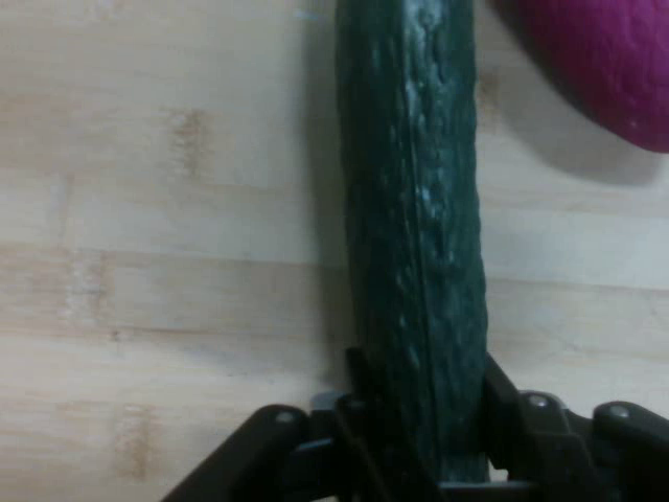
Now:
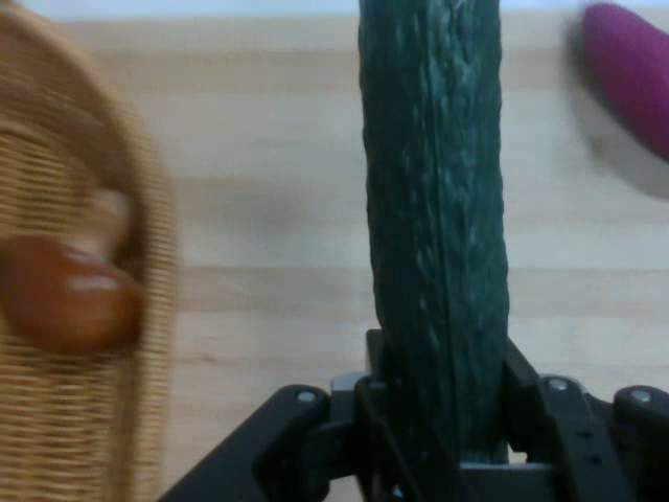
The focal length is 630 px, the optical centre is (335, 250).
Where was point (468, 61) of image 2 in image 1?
moved
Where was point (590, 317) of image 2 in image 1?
hidden
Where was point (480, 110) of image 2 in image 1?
moved
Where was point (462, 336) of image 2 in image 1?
moved
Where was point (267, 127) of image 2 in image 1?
out of view
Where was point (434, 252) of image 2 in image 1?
moved
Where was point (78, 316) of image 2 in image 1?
out of view
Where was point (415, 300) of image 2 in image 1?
moved
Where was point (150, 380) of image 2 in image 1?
out of view
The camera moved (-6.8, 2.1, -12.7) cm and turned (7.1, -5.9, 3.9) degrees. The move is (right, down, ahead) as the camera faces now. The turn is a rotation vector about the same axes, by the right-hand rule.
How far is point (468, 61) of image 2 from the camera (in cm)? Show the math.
Match in image 1: it moved, so can't triangulate
Depth by eye: about 14.1 cm
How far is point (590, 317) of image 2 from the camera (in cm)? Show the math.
Match in image 1: hidden, so can't triangulate
Depth by eye: about 32.3 cm
